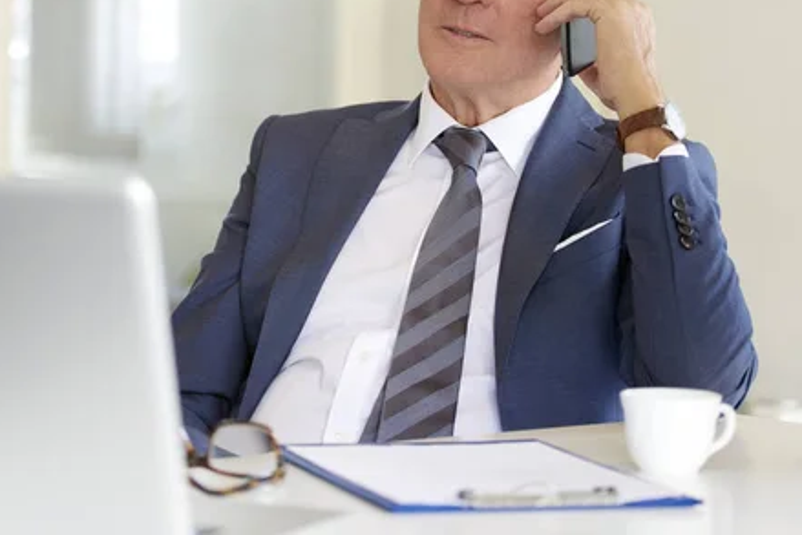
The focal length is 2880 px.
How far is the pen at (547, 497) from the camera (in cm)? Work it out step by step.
Edge pixels: (459, 499), (618, 494)
Real size parallel to the image plane ≈ 14.2 cm
Size in pixels = √((618 − 459)² + (499 − 494)²) = 159 px
Depth = focal length × real size / size in pixels = 2880 × 14.2 / 159 = 257.2 cm
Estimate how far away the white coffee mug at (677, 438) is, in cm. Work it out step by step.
Edge pixels: (624, 431), (736, 431)
Real size parallel to the image plane ≈ 10.6 cm
Size in pixels = 736 − 624 = 112 px
Depth = focal length × real size / size in pixels = 2880 × 10.6 / 112 = 272.6 cm
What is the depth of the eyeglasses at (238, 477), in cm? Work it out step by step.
Edge pixels: (186, 462), (286, 462)
Real size parallel to the image plane ≈ 9.3 cm
Size in pixels = 286 − 186 = 100 px
Depth = focal length × real size / size in pixels = 2880 × 9.3 / 100 = 267.8 cm
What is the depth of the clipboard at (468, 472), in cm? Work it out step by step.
Edge pixels: (285, 446), (699, 501)
Real size parallel to the image plane ≈ 38.6 cm
Size in pixels = √((699 − 285)² + (501 − 446)²) = 418 px
Depth = focal length × real size / size in pixels = 2880 × 38.6 / 418 = 266.0 cm
